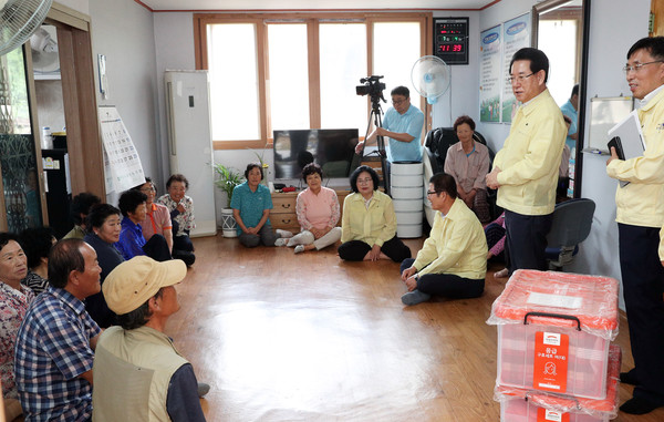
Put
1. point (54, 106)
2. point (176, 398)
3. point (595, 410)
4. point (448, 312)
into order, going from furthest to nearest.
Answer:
point (54, 106) → point (448, 312) → point (595, 410) → point (176, 398)

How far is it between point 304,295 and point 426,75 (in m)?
3.06

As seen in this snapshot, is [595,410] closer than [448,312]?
Yes

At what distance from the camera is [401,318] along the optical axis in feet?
12.4

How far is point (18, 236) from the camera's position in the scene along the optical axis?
290 centimetres

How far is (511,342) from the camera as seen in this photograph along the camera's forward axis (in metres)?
2.11

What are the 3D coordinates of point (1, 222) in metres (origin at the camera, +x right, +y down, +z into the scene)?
(-1.77, 0.06, 3.14)

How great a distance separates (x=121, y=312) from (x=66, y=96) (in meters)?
3.52

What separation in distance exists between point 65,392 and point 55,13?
2750mm

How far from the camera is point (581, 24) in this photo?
4234 millimetres

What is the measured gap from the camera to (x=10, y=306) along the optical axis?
2480 mm

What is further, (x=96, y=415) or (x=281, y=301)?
(x=281, y=301)

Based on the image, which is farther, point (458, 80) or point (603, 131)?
point (458, 80)

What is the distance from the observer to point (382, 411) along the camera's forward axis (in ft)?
8.56

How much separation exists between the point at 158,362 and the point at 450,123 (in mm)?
5951

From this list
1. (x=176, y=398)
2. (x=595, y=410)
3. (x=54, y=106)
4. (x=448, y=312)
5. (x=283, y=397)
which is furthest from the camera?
(x=54, y=106)

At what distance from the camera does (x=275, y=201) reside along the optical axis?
6387mm

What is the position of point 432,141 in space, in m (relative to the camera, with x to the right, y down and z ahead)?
(1.10, -0.76, 6.39)

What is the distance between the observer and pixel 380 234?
5.22m

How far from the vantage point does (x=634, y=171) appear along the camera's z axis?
7.50 ft

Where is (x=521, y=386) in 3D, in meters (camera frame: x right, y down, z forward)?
(0.69, 0.64, 2.13)

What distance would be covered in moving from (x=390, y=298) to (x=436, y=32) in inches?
153

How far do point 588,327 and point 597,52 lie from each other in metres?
2.75
